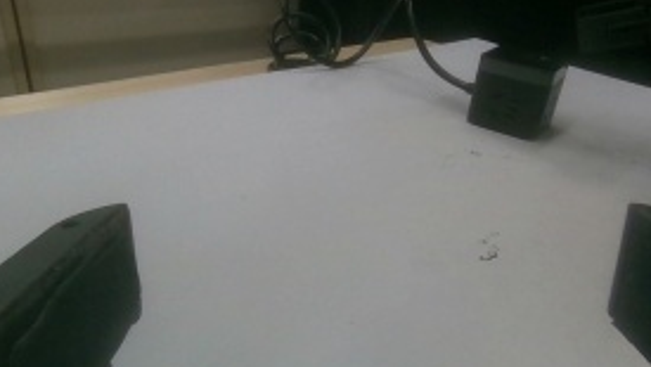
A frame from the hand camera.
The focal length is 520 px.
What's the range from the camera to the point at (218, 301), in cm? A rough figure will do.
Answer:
22 cm.
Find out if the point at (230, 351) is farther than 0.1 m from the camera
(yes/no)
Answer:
Yes.
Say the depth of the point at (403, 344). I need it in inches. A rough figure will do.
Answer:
8 in.
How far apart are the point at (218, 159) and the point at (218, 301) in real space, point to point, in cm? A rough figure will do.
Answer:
13 cm.
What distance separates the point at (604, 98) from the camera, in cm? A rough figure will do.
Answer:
53 cm.
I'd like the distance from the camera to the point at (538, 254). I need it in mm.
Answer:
275 mm.
